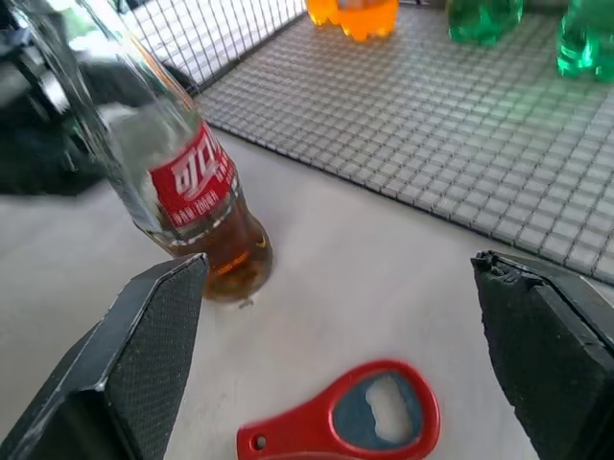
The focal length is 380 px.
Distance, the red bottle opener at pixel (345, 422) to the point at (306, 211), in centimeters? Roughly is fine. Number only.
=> 14
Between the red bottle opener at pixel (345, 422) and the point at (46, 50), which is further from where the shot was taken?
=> red bottle opener at pixel (345, 422)
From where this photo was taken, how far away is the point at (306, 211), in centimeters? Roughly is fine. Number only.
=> 26
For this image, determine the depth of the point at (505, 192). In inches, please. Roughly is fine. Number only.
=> 9
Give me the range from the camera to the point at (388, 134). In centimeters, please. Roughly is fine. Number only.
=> 29
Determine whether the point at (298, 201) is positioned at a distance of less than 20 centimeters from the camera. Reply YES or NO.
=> NO.
